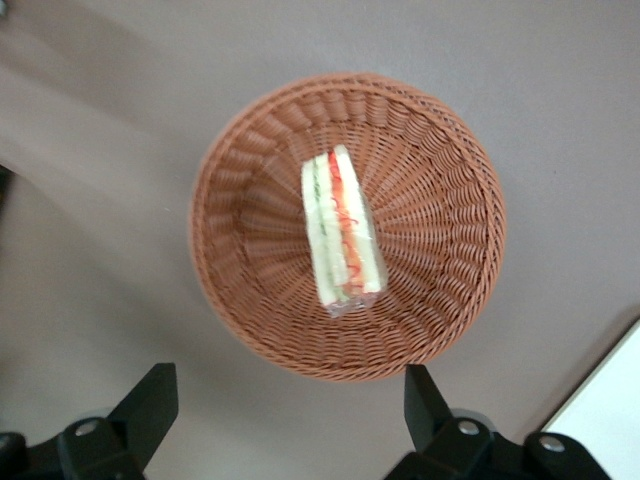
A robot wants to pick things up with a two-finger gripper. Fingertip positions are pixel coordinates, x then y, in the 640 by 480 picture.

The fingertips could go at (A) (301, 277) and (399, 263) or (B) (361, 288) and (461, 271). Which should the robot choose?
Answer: A

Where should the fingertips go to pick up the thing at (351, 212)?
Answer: [[301, 270], [387, 234]]

